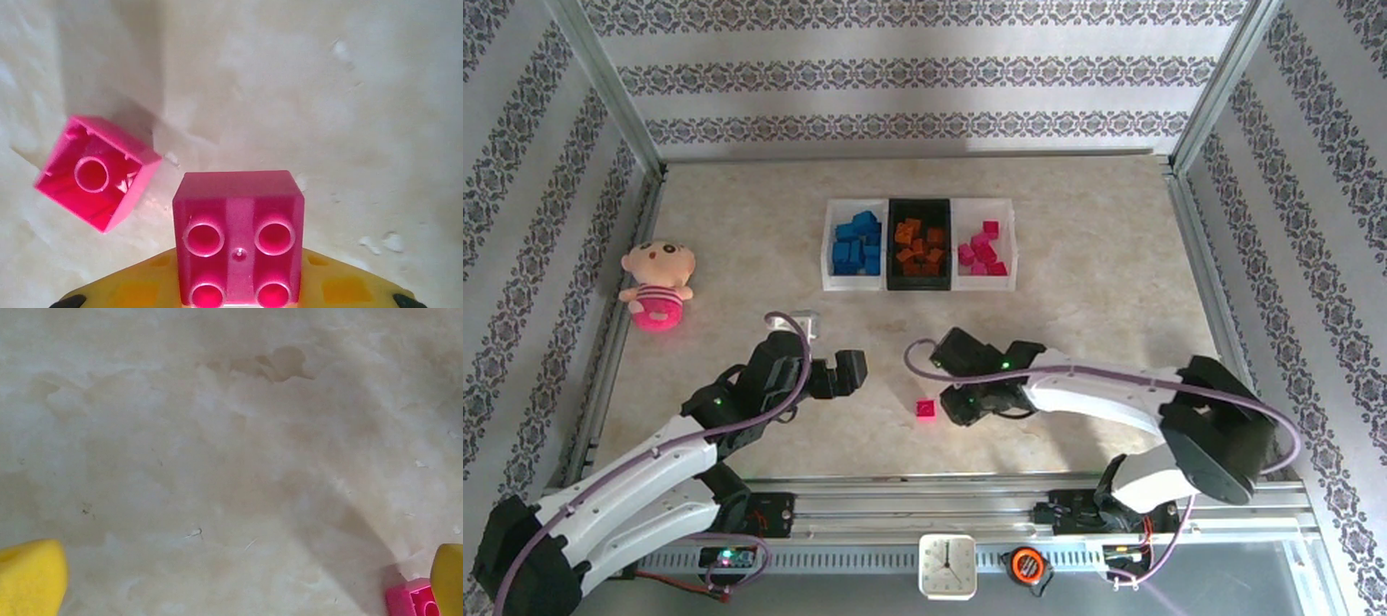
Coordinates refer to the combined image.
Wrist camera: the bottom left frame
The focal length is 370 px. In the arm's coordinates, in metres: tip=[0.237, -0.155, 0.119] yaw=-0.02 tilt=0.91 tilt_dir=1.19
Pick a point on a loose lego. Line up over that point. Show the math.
Loose lego: pixel (415, 615)
Going straight down, the gripper lands at: (161, 565)
Error right in the picture ≈ 0.144 m
Error up in the picture ≈ -0.026 m
Picture right, in the arm's axes = (cos(yaw), sin(yaw)) = (cos(-0.02), sin(-0.02)) = (1.000, -0.020)
Picture up, in the arm's axes = (-sin(yaw), cos(yaw)) = (0.020, 1.000)
Move = error right * picture right + error up * picture up = 0.144 * (1.000, -0.020) + (-0.026) * (0.020, 1.000) = (0.143, -0.029) m
Target = tip + move = (0.237, -0.155) + (0.143, -0.029) = (0.380, -0.184) m
Distance to move = sqrt(0.143^2 + (-0.029)^2) = 0.146 m
Lined up before the move (within 0.02 m)? 0.146 >= 0.02, so no
